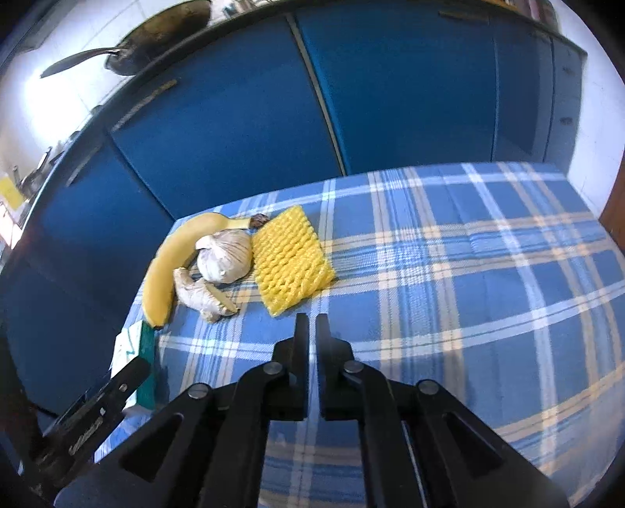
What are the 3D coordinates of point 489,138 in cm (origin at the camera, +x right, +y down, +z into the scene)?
(48.9, -32.8, 45.9)

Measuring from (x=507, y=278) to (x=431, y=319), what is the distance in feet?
0.215

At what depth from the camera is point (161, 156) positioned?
355 millimetres

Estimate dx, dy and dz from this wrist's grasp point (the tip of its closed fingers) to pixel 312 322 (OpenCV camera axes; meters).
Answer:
(0.000, 0.007, 0.030)

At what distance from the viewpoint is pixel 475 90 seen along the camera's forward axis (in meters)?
0.355

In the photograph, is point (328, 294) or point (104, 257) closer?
point (328, 294)

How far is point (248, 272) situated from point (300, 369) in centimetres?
13.4

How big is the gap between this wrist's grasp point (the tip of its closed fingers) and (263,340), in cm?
5.3

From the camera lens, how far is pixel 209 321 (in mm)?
178

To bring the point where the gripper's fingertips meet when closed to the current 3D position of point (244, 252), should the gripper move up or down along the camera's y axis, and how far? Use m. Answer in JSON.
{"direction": "up", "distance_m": 0.042}

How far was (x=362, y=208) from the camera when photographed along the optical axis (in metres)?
0.207

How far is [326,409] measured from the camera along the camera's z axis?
0.219 feet

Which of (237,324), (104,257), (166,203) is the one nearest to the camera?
(237,324)

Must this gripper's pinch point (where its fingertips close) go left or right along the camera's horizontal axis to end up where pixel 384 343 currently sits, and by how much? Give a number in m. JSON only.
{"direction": "right", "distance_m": 0.043}

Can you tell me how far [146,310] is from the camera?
18.7 cm

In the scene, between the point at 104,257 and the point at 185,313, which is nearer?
the point at 185,313

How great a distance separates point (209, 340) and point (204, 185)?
1.161 ft

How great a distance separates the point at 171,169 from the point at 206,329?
35.3cm

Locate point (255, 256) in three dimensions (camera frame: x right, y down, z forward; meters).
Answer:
(-0.046, -0.001, 0.197)

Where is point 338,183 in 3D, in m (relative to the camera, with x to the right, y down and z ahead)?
(0.029, -0.080, 0.243)

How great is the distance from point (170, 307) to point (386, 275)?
20.1cm

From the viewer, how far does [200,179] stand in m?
0.415

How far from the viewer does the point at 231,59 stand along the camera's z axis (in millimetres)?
268

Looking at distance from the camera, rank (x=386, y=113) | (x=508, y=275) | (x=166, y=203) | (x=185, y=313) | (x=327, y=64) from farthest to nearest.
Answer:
(x=166, y=203) → (x=386, y=113) → (x=327, y=64) → (x=185, y=313) → (x=508, y=275)

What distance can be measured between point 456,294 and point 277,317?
0.125 m

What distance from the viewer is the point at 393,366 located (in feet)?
0.406

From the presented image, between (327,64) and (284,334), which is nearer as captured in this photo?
(284,334)
